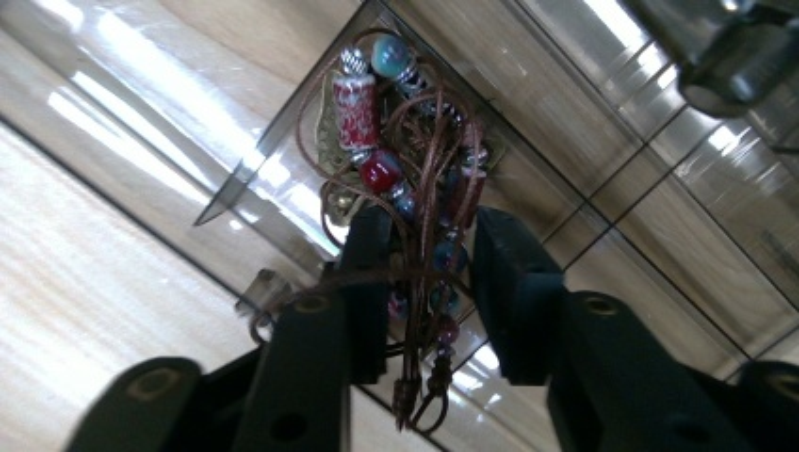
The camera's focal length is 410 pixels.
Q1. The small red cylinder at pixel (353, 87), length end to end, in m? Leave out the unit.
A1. 0.016

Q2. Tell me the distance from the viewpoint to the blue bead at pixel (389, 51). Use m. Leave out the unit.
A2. 0.089

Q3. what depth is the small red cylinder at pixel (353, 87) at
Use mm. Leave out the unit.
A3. 85

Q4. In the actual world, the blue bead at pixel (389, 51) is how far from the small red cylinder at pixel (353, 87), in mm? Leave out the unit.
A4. 12

